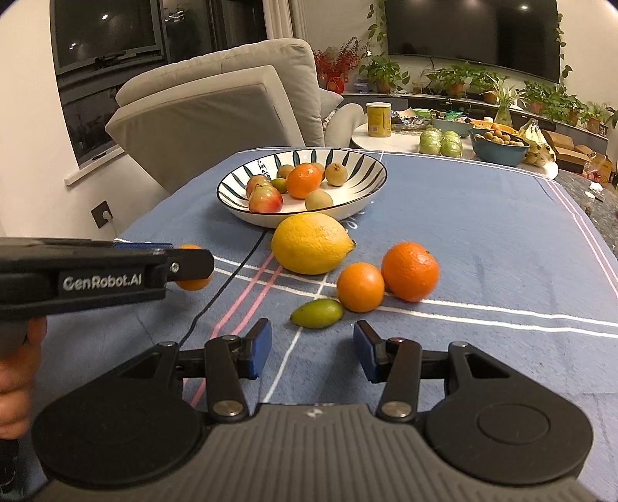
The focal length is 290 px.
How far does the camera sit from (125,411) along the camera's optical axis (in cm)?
4.6

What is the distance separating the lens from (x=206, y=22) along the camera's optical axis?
1380 millimetres

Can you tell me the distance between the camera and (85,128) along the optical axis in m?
0.839

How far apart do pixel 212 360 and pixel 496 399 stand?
8.0cm

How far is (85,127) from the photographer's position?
0.839 meters

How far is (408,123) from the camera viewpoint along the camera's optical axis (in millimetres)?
1001

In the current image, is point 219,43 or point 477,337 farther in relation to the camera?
point 219,43

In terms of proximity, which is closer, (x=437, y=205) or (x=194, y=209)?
(x=437, y=205)

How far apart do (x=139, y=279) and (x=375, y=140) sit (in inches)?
37.01

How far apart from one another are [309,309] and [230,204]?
16.0 centimetres

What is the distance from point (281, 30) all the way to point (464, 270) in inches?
98.24

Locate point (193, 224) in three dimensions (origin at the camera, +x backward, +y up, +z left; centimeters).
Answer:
(-30.5, 3.6, 13.5)

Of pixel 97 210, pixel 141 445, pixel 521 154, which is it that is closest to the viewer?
pixel 141 445

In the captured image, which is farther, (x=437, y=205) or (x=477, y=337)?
(x=437, y=205)

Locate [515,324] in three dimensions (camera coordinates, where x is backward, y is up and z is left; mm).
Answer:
(-158, -47, -140)

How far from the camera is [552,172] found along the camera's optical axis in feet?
2.101

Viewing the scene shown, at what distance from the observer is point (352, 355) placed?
161mm

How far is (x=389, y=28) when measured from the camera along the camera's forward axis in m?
1.818

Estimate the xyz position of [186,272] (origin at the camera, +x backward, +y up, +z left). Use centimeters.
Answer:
(-15.3, -0.9, 7.2)

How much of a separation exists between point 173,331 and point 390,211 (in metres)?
0.232

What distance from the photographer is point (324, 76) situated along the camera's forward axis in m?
2.206

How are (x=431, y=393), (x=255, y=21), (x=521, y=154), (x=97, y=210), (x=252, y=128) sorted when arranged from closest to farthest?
(x=431, y=393) → (x=252, y=128) → (x=521, y=154) → (x=97, y=210) → (x=255, y=21)

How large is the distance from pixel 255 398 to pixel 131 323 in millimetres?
125
